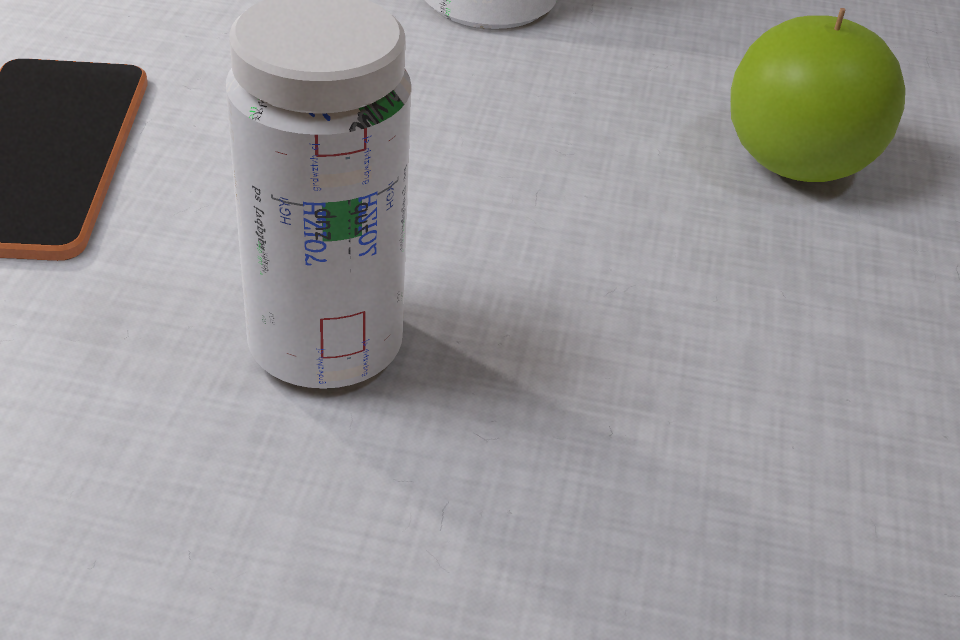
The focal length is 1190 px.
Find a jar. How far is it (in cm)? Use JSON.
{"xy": [320, 185], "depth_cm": 39.2}
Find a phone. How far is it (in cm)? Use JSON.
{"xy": [60, 150], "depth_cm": 55.4}
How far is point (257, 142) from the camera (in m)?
0.387
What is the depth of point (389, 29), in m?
0.391
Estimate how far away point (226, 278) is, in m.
0.509
